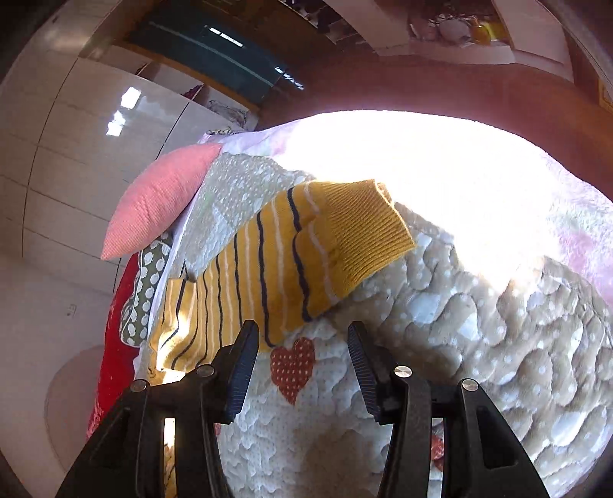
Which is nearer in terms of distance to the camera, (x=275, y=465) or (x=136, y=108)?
(x=275, y=465)

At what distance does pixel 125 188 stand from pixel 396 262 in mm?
2259

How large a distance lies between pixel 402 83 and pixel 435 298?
1327mm

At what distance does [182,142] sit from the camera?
5.426 ft

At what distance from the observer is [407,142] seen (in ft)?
0.470

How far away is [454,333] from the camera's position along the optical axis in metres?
0.087

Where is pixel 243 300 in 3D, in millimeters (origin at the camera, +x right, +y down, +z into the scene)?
(-53, 33, 204)

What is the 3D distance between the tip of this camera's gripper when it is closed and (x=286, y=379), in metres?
0.049

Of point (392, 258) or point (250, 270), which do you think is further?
point (250, 270)

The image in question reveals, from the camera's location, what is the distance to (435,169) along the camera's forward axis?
0.121 m

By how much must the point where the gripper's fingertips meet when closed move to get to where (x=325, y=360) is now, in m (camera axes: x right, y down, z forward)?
(0.013, 0.021, 0.004)

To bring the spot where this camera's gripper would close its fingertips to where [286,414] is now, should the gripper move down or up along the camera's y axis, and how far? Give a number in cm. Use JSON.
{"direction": "down", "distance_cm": 6.8}

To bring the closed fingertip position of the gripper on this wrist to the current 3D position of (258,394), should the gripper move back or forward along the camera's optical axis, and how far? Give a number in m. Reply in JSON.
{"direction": "forward", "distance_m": 0.037}

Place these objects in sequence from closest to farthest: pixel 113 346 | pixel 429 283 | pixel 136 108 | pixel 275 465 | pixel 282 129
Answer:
1. pixel 429 283
2. pixel 275 465
3. pixel 282 129
4. pixel 113 346
5. pixel 136 108

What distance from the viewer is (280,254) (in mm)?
178

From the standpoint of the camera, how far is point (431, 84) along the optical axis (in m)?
0.747

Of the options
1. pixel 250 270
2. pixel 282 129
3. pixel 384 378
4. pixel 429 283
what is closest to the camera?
pixel 384 378

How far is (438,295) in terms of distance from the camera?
0.099 metres

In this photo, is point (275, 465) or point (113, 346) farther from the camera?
point (113, 346)

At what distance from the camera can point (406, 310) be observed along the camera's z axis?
109 millimetres

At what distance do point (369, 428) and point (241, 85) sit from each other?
3187mm

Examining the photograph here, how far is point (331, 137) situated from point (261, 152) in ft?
0.400

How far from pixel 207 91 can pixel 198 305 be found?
8.523ft

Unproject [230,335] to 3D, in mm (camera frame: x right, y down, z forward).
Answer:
(-68, 68, 209)

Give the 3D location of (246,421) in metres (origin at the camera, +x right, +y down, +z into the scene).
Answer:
(-0.049, 0.138, 0.168)

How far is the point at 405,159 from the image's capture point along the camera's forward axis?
0.139 meters

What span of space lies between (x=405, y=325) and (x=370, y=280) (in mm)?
34
